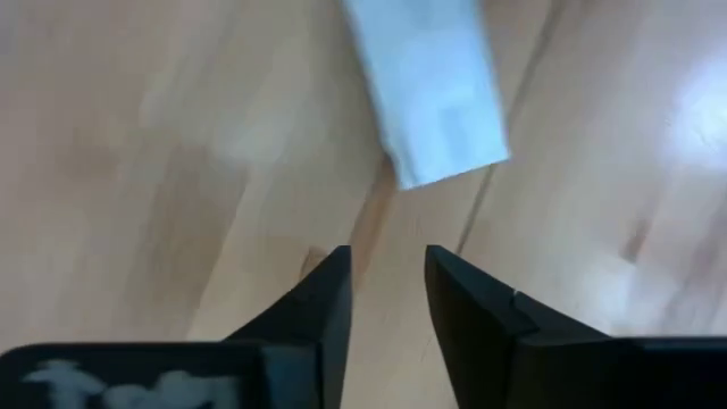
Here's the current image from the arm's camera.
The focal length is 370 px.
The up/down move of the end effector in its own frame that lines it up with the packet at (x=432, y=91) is 5cm up.
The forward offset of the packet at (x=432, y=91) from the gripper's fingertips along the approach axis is 6cm.
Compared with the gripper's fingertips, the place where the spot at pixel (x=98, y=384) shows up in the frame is lower.
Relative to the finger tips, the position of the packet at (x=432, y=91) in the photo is higher.
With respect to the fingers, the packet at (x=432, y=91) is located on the right.
